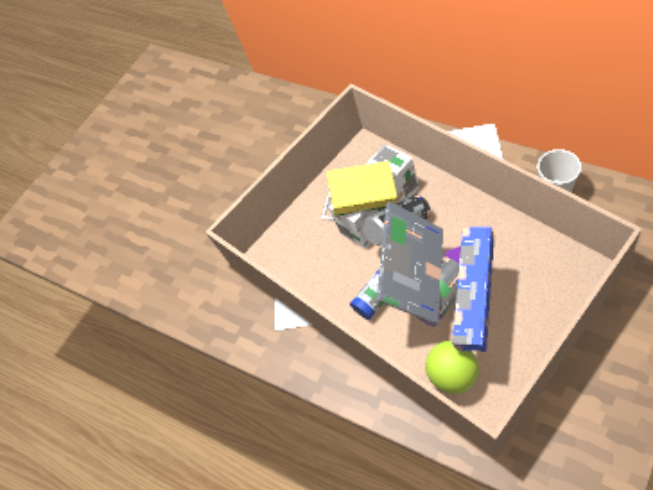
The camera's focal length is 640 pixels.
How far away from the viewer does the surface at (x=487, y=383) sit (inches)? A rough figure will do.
Seen from the camera, the surface at (x=487, y=383) lies at a depth of 39 in.

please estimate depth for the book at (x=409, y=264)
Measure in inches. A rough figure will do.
The camera is separated from the book at (x=409, y=264) by 40 in.

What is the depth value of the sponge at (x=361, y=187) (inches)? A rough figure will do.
The estimated depth of the sponge at (x=361, y=187) from the camera is 43 in.

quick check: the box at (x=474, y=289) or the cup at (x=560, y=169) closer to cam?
Of the box at (x=474, y=289) and the cup at (x=560, y=169), nearest the camera position is the box.

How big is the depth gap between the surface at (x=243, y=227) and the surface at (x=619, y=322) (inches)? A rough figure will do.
With the surface at (x=619, y=322) set to zero depth, the surface at (x=243, y=227) sits at 8 in.

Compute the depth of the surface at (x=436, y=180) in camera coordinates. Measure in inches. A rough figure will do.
From the viewpoint of this photo, the surface at (x=436, y=180) is 48 in away.

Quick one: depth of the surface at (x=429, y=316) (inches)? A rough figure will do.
In camera coordinates, the surface at (x=429, y=316) has a depth of 39 in.

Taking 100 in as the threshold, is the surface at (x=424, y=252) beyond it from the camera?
No.

